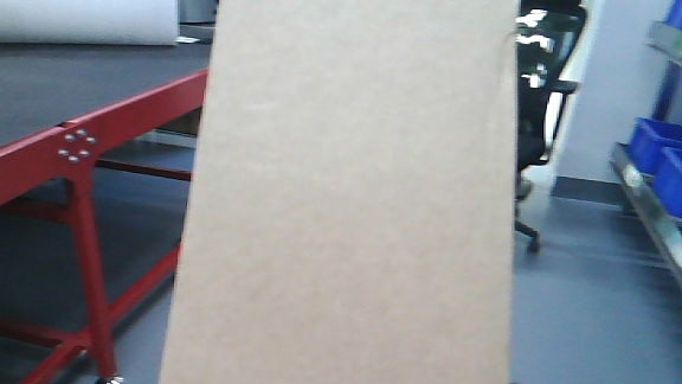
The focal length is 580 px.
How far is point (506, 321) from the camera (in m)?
0.081
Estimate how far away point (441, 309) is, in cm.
8.1
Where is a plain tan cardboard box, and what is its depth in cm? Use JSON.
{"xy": [339, 273], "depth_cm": 8.2}
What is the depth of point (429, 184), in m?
0.084
